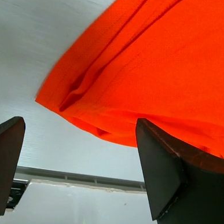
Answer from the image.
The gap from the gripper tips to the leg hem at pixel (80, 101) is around 7.3 cm.
